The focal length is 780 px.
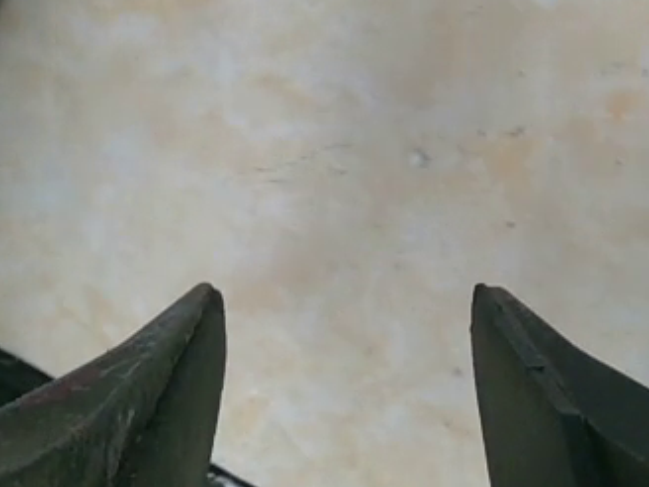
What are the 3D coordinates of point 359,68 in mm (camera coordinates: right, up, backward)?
(15, 77, -337)

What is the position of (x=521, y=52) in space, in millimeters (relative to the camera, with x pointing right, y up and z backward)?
(80, 77, -305)

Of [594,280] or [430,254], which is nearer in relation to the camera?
[594,280]

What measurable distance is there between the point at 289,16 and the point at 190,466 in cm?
27.0

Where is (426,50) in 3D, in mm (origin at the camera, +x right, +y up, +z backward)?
(43, 82, -323)

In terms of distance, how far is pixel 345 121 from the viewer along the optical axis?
34.1 centimetres

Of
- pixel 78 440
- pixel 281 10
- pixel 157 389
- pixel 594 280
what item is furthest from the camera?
pixel 281 10

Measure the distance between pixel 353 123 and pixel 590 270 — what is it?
118 millimetres

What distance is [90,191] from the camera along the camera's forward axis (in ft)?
1.329

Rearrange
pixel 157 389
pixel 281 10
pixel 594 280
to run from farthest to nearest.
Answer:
pixel 281 10
pixel 594 280
pixel 157 389

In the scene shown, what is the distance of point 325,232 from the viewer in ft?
1.135

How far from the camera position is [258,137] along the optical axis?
0.360 metres

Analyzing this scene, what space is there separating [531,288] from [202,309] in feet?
0.670

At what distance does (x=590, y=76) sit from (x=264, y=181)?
15.1cm

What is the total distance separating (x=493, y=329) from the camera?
12.4 cm

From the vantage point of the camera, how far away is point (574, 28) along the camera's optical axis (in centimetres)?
29.6

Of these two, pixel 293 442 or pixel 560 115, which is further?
pixel 293 442

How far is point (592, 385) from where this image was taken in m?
0.093

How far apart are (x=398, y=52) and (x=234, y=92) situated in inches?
3.29

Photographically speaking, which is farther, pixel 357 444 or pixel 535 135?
pixel 357 444

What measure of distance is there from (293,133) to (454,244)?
9.0cm

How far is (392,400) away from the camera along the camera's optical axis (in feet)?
1.091

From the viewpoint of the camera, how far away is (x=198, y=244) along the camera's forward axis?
376 mm
